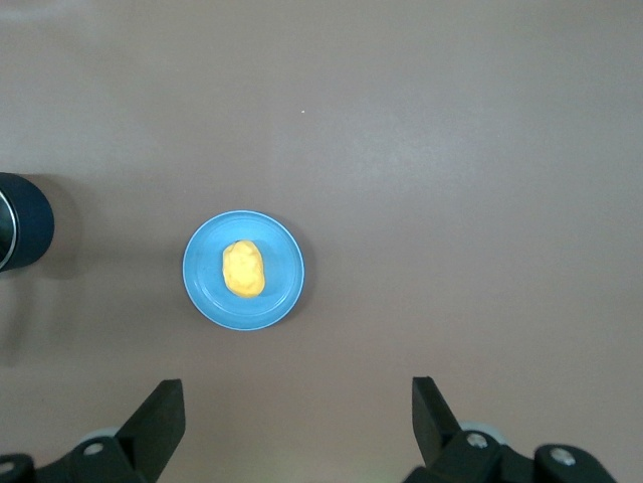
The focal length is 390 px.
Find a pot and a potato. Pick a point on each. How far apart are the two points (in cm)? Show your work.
Pot: pixel (21, 221), depth: about 57.2 cm
Potato: pixel (243, 270), depth: about 59.2 cm
Gap in the image plane: about 33.5 cm
Depth gap = 59.2 - 57.2 = 2.0 cm
Distance = sqrt(gap in the image plane^2 + depth gap^2) = sqrt(33.5^2 + 2.0^2) = 33.6 cm
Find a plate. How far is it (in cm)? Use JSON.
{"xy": [287, 272], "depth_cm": 63.4}
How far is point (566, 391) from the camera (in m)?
0.665
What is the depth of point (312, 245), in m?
0.641
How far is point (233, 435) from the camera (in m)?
0.689
